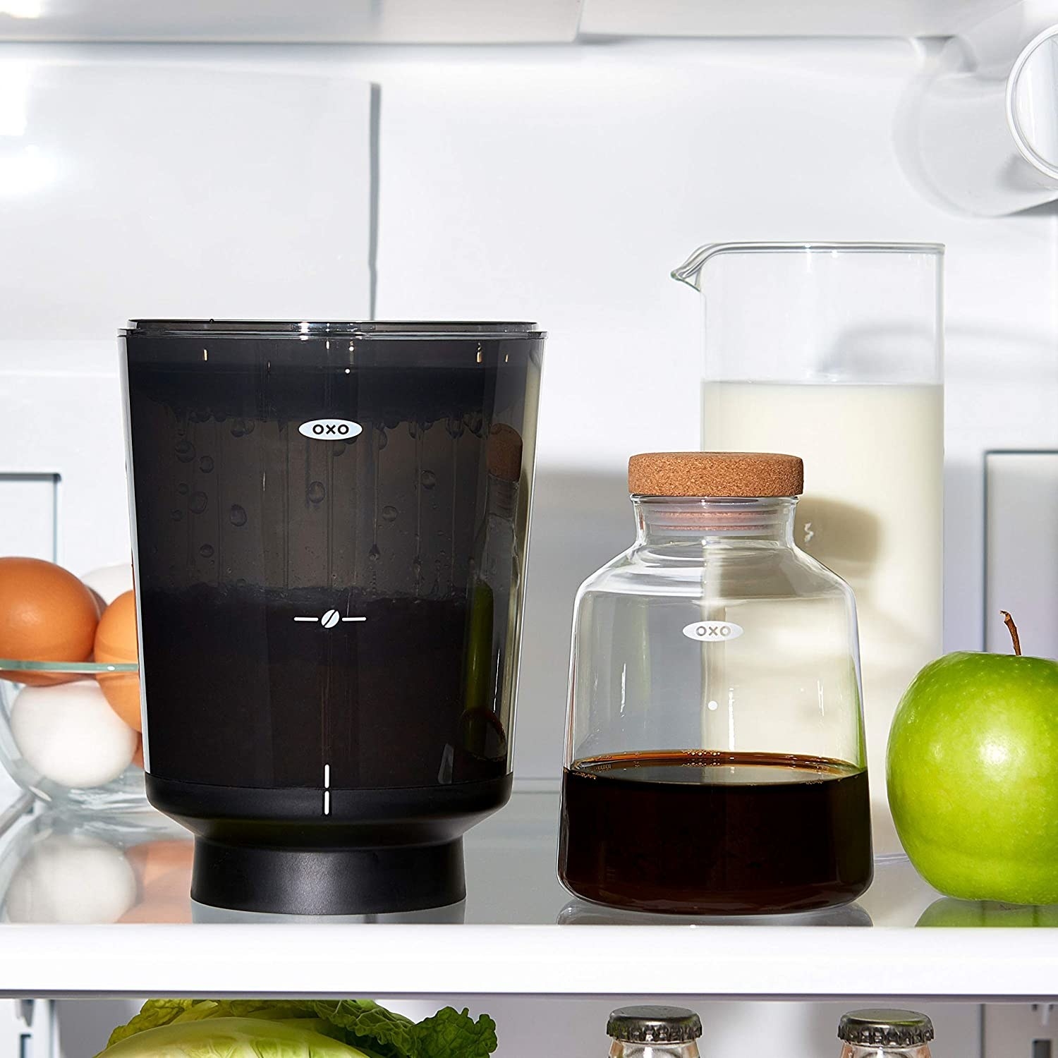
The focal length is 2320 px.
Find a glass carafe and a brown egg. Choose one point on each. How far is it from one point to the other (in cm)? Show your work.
Glass carafe: at (846, 429), depth ~ 84.8 cm
Brown egg: at (123, 653), depth ~ 88.5 cm
Gap across the image ~ 28.3 cm
Depth gap = 88.5 - 84.8 = 3.7 cm
Total distance = sqrt(gap across the image**2 + depth gap**2) = sqrt(28.3**2 + 3.7**2) = 28.5 cm
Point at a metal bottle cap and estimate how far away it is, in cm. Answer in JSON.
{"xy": [654, 1024], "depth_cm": 78.2}
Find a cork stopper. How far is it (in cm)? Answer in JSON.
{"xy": [715, 473], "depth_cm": 75.3}
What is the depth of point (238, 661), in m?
0.745
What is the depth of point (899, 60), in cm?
103.2
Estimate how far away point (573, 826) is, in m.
0.772
